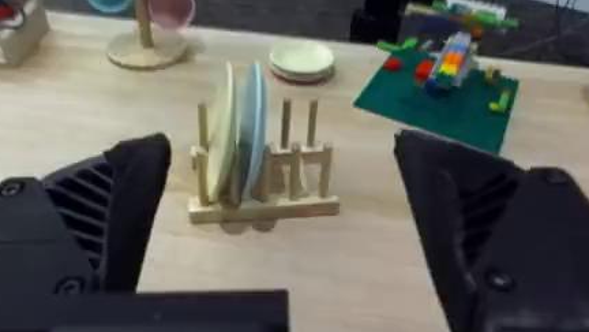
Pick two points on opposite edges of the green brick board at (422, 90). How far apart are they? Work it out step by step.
Actual size ≈ 15.8 cm
Edge pixels: (374, 76), (508, 117)
Size in the image = sqrt((508 - 374)^2 + (117 - 76)^2) = 140 px
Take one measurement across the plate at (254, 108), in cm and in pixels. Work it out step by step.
Actual size ≈ 10.8 cm
Edge pixels: (246, 199), (259, 64)
Size in the image = sqrt((259 - 246)^2 + (199 - 64)^2) = 136 px
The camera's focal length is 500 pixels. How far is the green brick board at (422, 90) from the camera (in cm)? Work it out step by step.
Depth = focal length * actual size / size in the image = 500 * 15.8 / 140 = 56.4 cm
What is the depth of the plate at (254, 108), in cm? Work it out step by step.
Depth = focal length * actual size / size in the image = 500 * 10.8 / 136 = 39.7 cm
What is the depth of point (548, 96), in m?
0.607
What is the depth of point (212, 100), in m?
0.560
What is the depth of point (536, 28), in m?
2.728
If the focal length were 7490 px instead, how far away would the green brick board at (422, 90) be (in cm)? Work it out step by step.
Depth = focal length * actual size / size in the image = 7490 * 15.8 / 140 = 845.3 cm
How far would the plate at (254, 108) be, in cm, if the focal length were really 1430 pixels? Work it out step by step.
Depth = focal length * actual size / size in the image = 1430 * 10.8 / 136 = 113.6 cm
